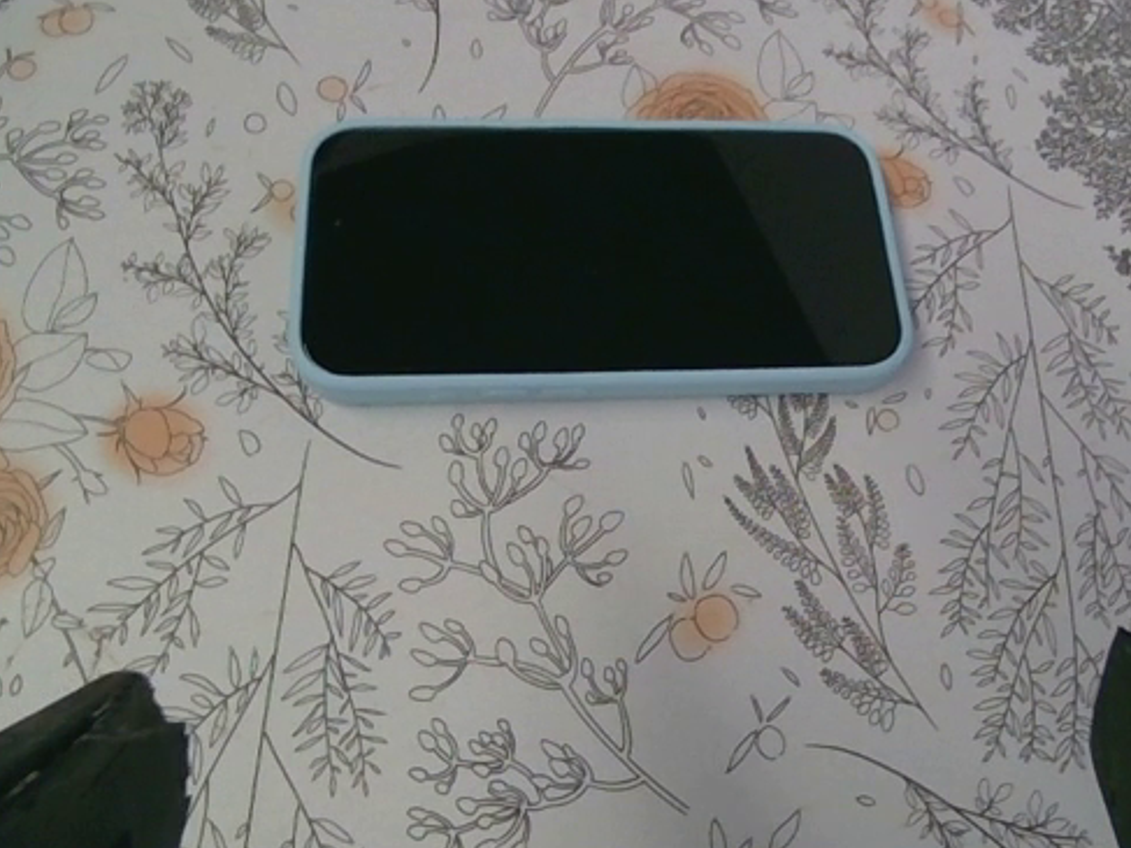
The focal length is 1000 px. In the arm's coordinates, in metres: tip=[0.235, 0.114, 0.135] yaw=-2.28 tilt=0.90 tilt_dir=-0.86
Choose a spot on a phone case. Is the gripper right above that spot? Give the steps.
Phone case: pixel (834, 379)
Spot straight below the gripper: (559, 785)
Offset right in the image ≈ 0.063 m
Offset up in the image ≈ 0.092 m
Image right, in the arm's axes = (cos(yaw), sin(yaw)) = (cos(-2.28), sin(-2.28)) = (-0.651, -0.759)
Image up, in the arm's axes = (-sin(yaw), cos(yaw)) = (0.759, -0.651)
Move = offset right * image right + offset up * image up = 0.063 * (-0.651, -0.759) + 0.092 * (0.759, -0.651) = (0.029, -0.108) m
New position = tip + move = (0.235, 0.114) + (0.029, -0.108) = (0.264, 0.006) m
Length of the move = sqrt(0.029^2 + (-0.108)^2) = 0.112 m
Lined up (within 0.02 m)? 0.112 >= 0.02, so no
